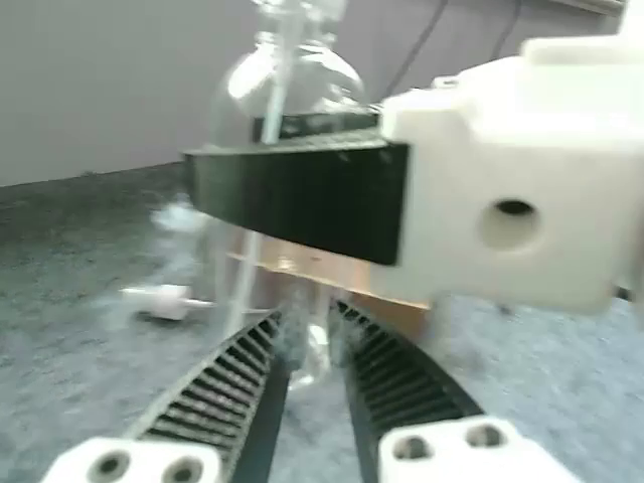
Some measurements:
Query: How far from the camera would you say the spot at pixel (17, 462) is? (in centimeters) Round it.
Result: 21 cm
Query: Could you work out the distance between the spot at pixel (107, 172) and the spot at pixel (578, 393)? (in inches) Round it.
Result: 19 in
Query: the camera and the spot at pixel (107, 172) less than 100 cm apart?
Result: yes
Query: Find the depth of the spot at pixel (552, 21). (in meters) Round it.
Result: 0.92 m
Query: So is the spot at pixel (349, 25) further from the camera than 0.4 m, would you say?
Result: yes
